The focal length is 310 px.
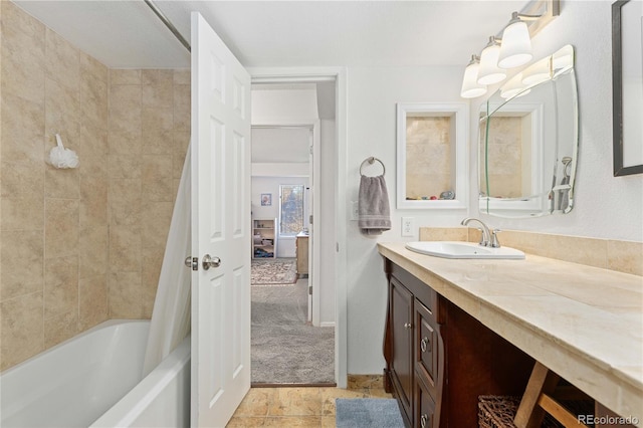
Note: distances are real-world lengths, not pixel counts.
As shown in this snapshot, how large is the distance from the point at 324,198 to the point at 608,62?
2265 millimetres

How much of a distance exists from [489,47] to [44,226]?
2.47 m

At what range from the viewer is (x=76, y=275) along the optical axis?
6.05ft

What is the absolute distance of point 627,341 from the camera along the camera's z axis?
1.59 ft

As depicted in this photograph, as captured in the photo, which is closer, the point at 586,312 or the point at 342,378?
the point at 586,312

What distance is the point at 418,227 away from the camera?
6.75 ft

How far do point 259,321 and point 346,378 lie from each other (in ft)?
5.09

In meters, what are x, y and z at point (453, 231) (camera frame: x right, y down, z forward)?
(0.86, 0.11, 2.04)

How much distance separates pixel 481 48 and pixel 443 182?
82cm

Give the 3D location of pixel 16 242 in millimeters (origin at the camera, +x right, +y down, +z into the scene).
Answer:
(-1449, 136, 1480)

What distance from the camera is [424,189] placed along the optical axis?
6.93 ft

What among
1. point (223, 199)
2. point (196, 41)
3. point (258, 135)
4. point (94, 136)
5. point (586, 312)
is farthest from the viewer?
point (258, 135)

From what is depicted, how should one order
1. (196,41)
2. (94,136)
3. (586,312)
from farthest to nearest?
(94,136) → (196,41) → (586,312)

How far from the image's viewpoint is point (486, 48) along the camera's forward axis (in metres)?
1.58

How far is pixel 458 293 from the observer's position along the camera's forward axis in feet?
2.90

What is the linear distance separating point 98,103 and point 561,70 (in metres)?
2.53

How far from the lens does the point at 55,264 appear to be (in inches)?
66.8

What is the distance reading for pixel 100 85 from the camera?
202 cm

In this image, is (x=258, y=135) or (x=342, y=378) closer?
(x=342, y=378)

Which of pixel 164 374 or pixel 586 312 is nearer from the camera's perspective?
pixel 586 312

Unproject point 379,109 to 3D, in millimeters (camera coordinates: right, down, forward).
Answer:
(382, -694, 2059)

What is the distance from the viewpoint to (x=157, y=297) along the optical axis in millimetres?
1631

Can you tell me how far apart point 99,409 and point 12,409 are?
0.42m
